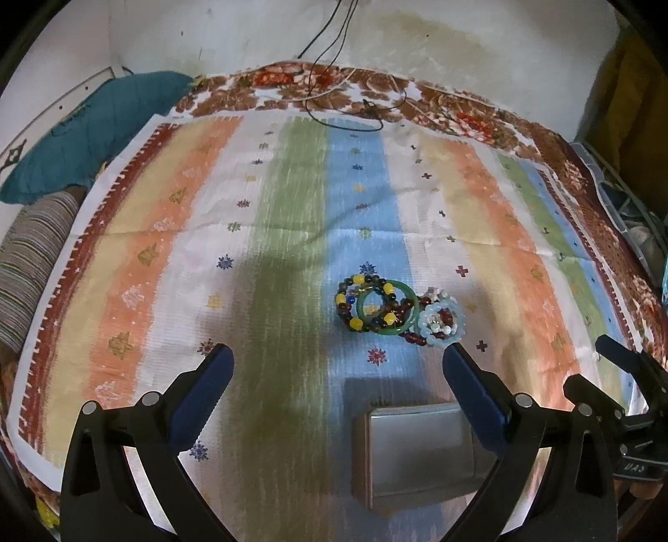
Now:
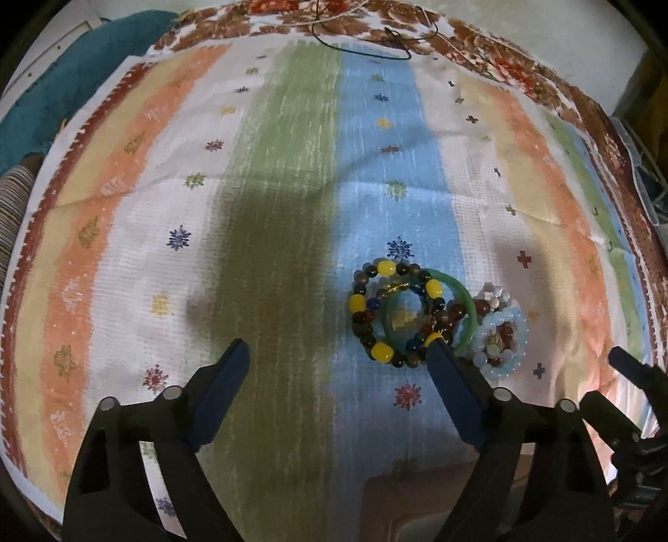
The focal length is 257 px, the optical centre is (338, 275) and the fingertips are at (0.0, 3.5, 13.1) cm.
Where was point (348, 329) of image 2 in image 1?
[335, 314]
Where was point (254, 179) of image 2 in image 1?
[274, 227]
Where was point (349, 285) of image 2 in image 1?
[335, 290]
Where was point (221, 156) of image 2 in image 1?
[249, 211]
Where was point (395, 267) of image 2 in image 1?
[364, 279]
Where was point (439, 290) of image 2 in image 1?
[391, 289]
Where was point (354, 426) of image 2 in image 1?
[342, 374]
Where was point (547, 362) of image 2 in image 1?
[488, 340]
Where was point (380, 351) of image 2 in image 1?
[355, 322]
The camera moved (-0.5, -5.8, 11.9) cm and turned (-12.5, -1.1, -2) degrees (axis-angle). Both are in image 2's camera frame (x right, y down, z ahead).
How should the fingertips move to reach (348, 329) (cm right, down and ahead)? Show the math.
Same point in image 1: (335, 314)
Lens distortion: small
Corrected for the turn = (335, 314) rotated by (12.5, 1.1, 2) degrees = (340, 258)
Disparity in y = 258 - 329 = -71 px
Pixels from centre = 258 - 275 = -17 px
Depth = (focal length · move down - pixels from centre · move ahead) / disparity = (257 · (-5.8) - (-17) · 11.9) / (-71) = (-1490.6 - (-202.3)) / (-71) = -1288.3 / (-71) = 18.1 cm
Right of the camera = (x - centre x) · depth / focal length = (348 - 338) · 18.1 / 257 = 0.7 cm
Down from the camera = (y - centre y) · depth / focal length = (329 - 275) · 18.1 / 257 = 3.8 cm
Offset = (right, down, depth) - fingertips = (0.7, 3.8, 18.1) - (0.0, 3.5, 13.1) = (0.7, 0.3, 5.0) cm
Between the fingers? no
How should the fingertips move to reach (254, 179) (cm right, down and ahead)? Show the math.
Same point in image 1: (274, 227)
Lens distortion: too large to triangulate
Estimated depth ≈ 21.4 cm
Right of the camera ≈ -7.6 cm
Down from the camera ≈ -8.8 cm
Offset = (right, down, depth) - fingertips = (-7.6, -8.8, 21.4) - (0.0, 3.5, 13.1) = (-7.6, -12.3, 8.3) cm
Between the fingers? no
